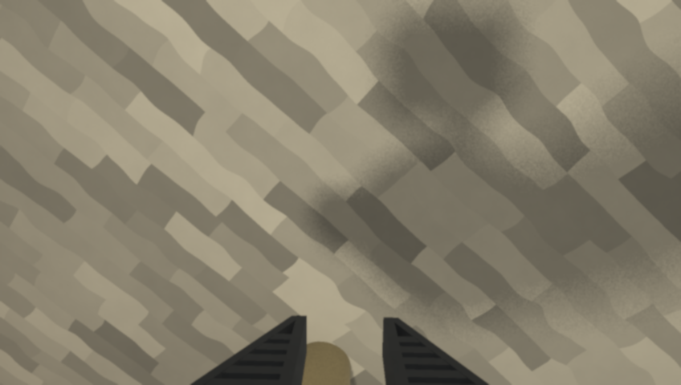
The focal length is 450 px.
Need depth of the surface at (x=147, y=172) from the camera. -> 34.1cm or so.
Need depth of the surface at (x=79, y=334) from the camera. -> 41.9cm or so.
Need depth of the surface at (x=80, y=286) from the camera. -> 39.5cm or so.
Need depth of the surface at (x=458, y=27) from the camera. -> 27.0cm or so.
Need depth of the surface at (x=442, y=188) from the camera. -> 31.2cm or so.
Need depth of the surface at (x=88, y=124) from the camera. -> 33.2cm or so.
